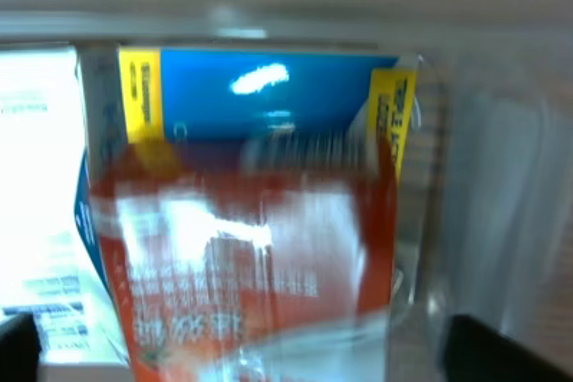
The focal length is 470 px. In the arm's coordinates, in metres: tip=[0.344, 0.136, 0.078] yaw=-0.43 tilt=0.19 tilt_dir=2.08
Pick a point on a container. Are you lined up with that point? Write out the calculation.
Container: at (547, 229)
Where the gripper would land: (248, 284)
Error right in the picture ≈ 0.098 m
Error up in the picture ≈ -0.007 m, ignoring height (the point only appears above the landing spot because of the viewpoint)
Picture right, in the arm's axes = (cos(yaw), sin(yaw)) = (cos(-0.43), sin(-0.43)) = (0.909, -0.417)
Picture up, in the arm's axes = (-sin(yaw), cos(yaw)) = (0.417, 0.909)
Move = error right · picture right + error up · picture up = 0.098 · (0.909, -0.417) + (-0.007) · (0.417, 0.909) = (0.086, -0.047) m
Target = tip + move = (0.344, 0.136) + (0.086, -0.047) = (0.430, 0.089) m
Distance to move = √(0.086² + (-0.047)²) = 0.098 m
Lined up (within 0.02 m)? 0.098 ≥ 0.02, so no
